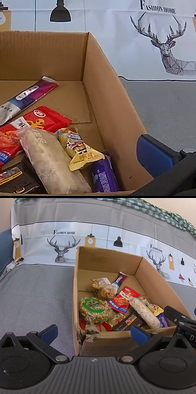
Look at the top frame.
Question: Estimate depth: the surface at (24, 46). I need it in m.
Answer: 0.442

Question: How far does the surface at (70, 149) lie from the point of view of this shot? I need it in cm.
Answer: 29.4

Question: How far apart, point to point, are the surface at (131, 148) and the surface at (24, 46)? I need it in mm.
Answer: 298

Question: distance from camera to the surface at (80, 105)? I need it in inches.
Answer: 17.0

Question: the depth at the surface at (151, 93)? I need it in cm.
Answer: 54.3

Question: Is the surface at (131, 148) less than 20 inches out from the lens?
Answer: yes

